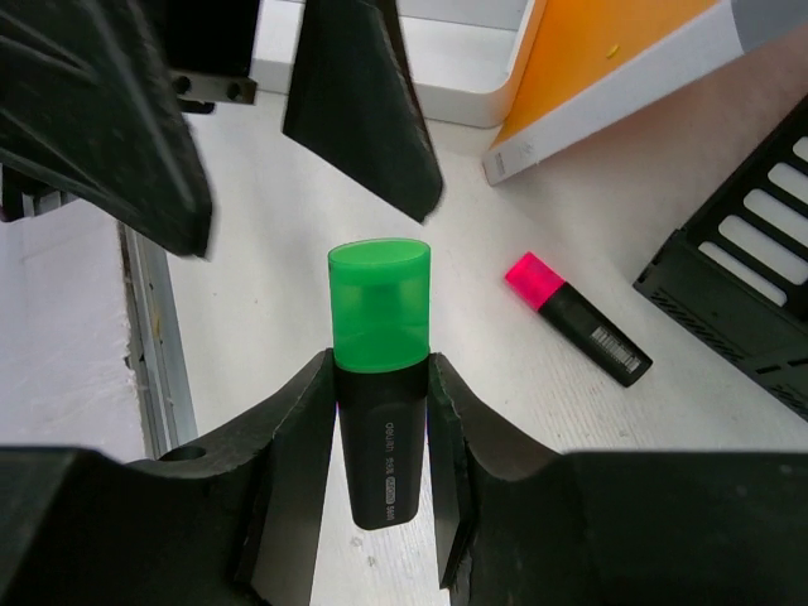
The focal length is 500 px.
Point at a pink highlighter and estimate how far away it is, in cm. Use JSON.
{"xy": [543, 289], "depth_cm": 31.9}
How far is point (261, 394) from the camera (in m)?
0.363
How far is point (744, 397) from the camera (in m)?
0.293
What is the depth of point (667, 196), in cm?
33.1
